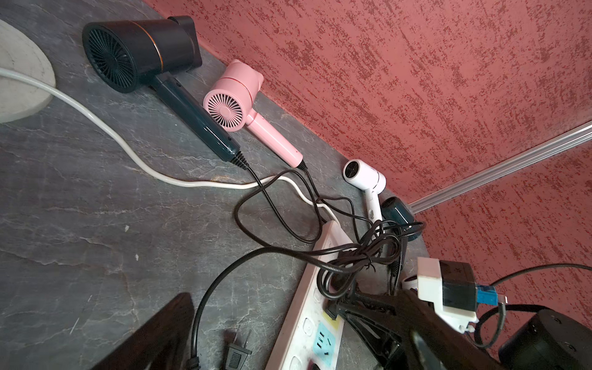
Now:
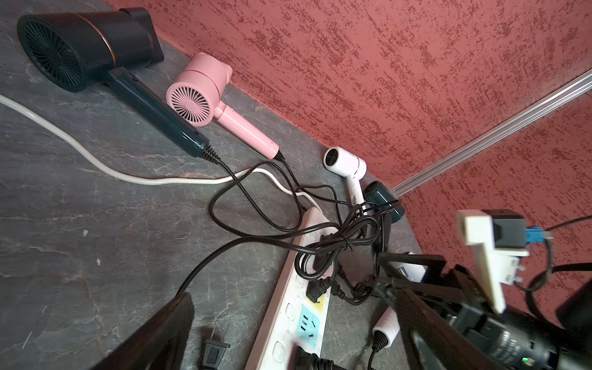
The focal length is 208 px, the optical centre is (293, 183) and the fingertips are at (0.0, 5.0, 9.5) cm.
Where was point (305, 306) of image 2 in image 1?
[322, 322]
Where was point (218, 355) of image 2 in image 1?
[240, 360]
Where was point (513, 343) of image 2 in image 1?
out of view
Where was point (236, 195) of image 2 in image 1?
[260, 201]
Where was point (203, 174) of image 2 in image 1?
[231, 179]
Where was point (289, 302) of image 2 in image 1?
[306, 317]
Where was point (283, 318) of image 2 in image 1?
[301, 332]
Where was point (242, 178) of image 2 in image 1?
[267, 185]
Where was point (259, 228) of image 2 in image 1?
[280, 236]
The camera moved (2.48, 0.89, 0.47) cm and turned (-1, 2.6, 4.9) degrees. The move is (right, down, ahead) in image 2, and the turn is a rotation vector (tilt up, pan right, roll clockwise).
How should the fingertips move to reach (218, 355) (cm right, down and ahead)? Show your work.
Match in image 1: (240, 360)
Lens distortion: small
Without the rotation = (240, 360) rotated by (1, -2.6, -4.9) degrees = (246, 360)
Disparity in x = 246 - 218 = 28 px
Pixels from centre = 246 - 293 = -47 px
Depth = (focal length · move right - pixels from centre · move ahead) / disparity = (208 · 2.48 - (-47) · 0.47) / 28 = (515.84 - (-22.09)) / 28 = 537.93 / 28 = 19.2 cm
Right of the camera ≈ -7.0 cm
Down from the camera ≈ 14.9 cm
From the fingertips = (right, down, depth) - fingertips = (-7.0, 14.9, 19.2) - (0.0, 5.0, 9.5) = (-7.0, 9.9, 9.7) cm
Between the fingers? no
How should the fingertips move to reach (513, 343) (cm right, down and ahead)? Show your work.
Match in image 1: out of view, so can't triangulate
Depth by eye ≈ 19.5 cm
Right of the camera ≈ 20.7 cm
Down from the camera ≈ 14.1 cm
From the fingertips = (right, down, depth) - fingertips = (20.7, 14.1, 19.5) - (0.0, 5.0, 9.5) = (20.7, 9.1, 10.0) cm
Between the fingers? no
